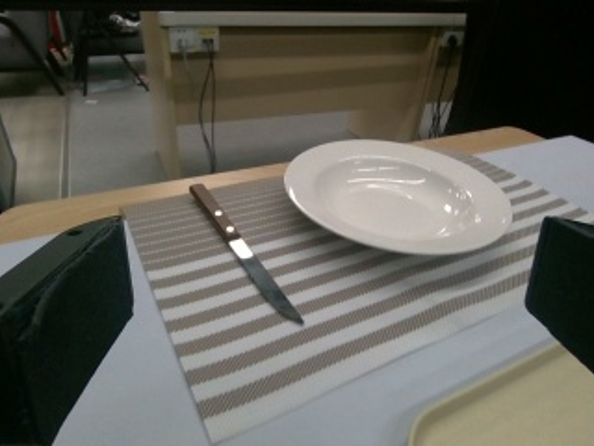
<question>In this picture, how far from the camera is the knife in inches? Leave out the unit.</question>
<answer>13.5</answer>
